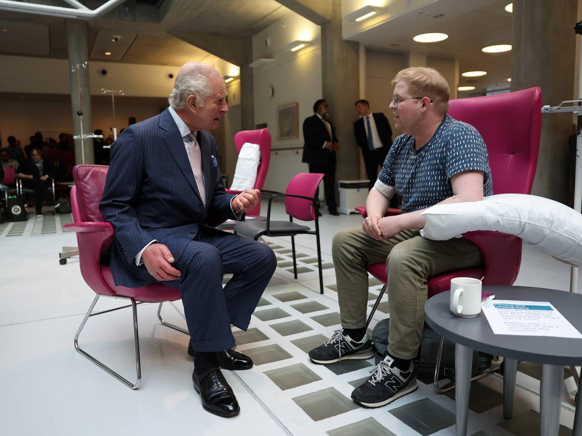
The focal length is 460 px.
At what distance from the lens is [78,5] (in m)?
3.97

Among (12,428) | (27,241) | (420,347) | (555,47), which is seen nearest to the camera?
(12,428)

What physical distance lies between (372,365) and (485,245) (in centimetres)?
69

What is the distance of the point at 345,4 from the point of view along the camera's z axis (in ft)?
23.7

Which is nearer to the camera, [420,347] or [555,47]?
[420,347]

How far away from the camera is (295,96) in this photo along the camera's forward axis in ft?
30.8

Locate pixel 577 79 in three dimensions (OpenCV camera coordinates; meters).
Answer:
(2.90, -1.40, 4.58)

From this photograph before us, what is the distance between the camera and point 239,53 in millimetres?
11140

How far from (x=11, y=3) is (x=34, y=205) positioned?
7121 mm

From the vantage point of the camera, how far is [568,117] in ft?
14.1

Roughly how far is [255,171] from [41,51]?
11044mm

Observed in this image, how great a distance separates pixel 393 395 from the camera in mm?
1636

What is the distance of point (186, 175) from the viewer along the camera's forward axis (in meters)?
1.86

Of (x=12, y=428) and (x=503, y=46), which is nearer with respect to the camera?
(x=12, y=428)

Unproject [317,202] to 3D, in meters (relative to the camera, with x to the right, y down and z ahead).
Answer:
(0.17, -0.10, 2.93)

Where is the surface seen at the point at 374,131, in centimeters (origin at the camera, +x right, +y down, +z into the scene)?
(132, -136, 722)

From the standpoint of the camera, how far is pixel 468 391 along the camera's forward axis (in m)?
1.30

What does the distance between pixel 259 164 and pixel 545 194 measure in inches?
108

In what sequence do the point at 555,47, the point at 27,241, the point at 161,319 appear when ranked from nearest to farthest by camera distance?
the point at 161,319 → the point at 555,47 → the point at 27,241

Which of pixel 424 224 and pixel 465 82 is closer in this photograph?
pixel 424 224

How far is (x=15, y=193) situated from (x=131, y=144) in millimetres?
6889

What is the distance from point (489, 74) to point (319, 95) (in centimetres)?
504

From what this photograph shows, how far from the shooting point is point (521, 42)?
4.24m
